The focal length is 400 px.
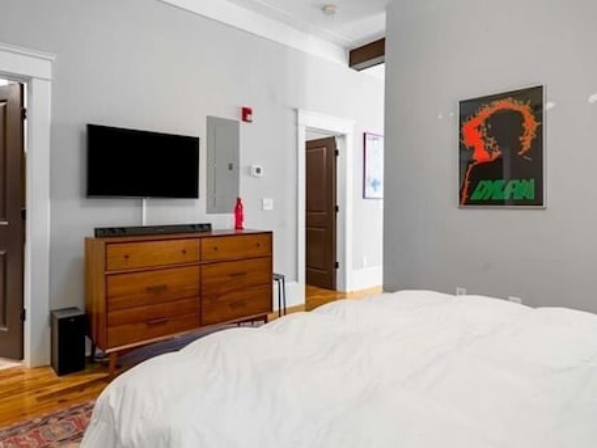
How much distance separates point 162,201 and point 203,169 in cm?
48

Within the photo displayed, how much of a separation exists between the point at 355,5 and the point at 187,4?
154 centimetres

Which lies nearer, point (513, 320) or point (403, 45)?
point (513, 320)

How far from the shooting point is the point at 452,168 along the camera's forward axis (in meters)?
3.34

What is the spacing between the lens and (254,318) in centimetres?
342

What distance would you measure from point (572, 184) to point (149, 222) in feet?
9.89

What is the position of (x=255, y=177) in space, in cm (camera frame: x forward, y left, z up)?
(394, 43, 47)

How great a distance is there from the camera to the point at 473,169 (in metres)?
3.19

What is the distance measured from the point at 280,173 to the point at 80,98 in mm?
2050

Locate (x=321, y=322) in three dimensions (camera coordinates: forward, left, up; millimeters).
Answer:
(1514, -78, -363)

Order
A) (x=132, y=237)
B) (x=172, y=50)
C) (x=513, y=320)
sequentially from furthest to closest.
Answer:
1. (x=172, y=50)
2. (x=132, y=237)
3. (x=513, y=320)

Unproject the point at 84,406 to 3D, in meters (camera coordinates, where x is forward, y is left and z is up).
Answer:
(2.16, 1.20, -1.02)

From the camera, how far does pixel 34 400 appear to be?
220 cm

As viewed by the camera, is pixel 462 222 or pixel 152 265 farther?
pixel 462 222

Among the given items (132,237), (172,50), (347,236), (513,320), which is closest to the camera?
(513,320)

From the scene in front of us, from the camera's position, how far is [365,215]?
5306 millimetres

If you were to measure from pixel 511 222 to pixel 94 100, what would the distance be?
3169mm

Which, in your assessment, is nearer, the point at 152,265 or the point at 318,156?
the point at 152,265

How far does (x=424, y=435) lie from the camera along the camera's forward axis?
82 centimetres

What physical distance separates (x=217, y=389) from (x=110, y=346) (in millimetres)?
1880

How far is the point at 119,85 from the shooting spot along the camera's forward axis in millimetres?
2913

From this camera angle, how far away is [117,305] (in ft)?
8.27

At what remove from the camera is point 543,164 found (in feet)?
9.42
